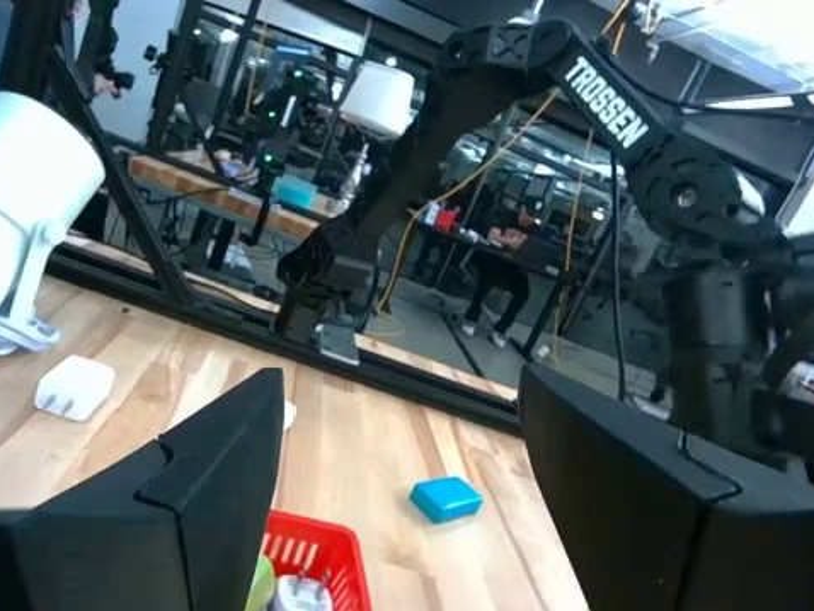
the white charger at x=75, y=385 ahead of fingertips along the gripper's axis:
260 millimeters.
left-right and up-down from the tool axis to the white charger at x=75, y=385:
Left 220 millimeters, then down 144 millimeters.
